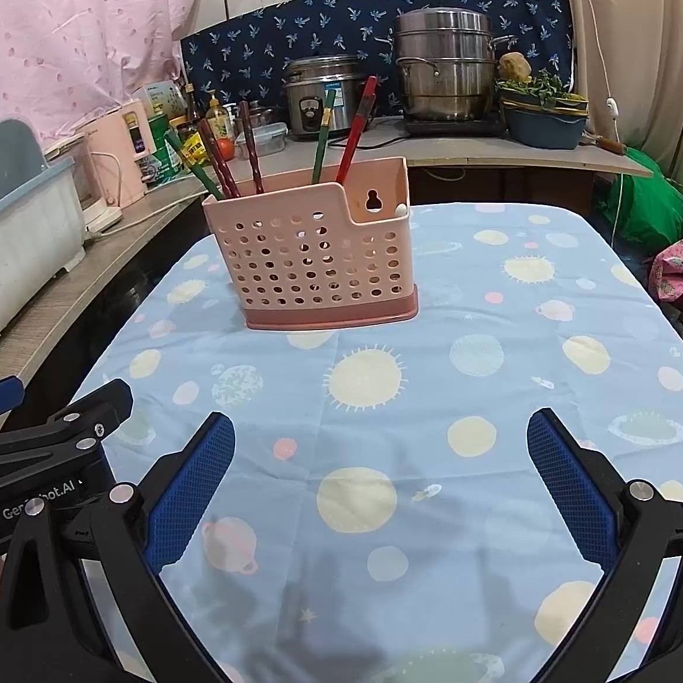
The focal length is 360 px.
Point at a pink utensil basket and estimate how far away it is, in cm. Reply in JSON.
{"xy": [322, 255], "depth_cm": 31.6}
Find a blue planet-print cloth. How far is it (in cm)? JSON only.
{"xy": [380, 533], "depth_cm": 20.0}
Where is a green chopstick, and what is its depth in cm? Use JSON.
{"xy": [315, 170], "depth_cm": 32.3}
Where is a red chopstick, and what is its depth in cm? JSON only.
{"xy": [367, 99], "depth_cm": 28.2}
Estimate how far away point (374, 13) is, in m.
0.92
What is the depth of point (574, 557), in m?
0.16
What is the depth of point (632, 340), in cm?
29.5
